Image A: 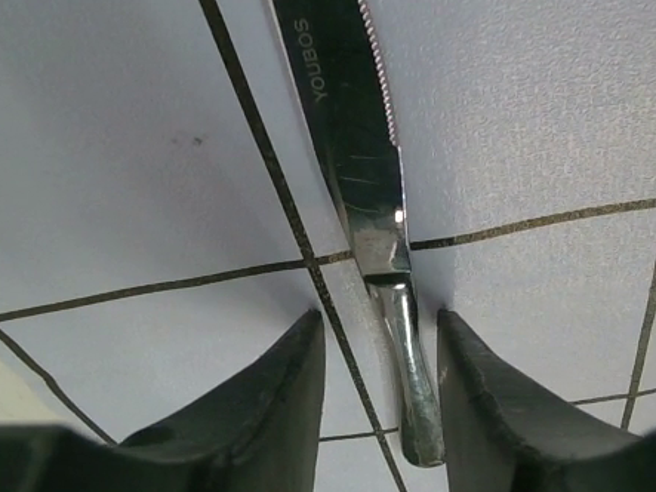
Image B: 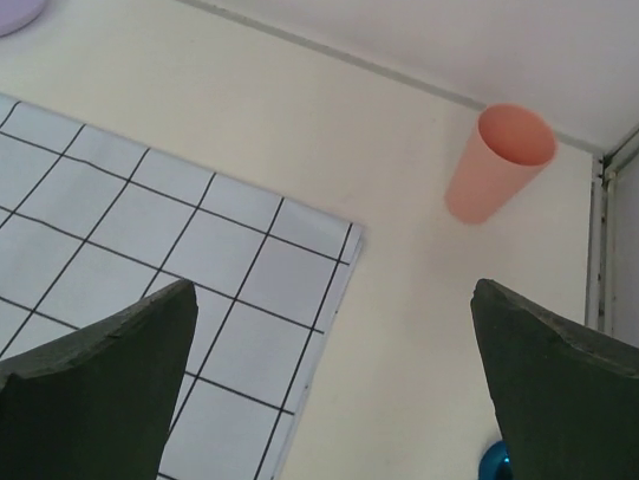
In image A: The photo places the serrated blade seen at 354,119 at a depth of 107 millimeters.
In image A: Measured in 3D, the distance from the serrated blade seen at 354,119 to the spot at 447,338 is 50 millimeters.
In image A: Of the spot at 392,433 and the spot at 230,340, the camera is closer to the spot at 230,340.
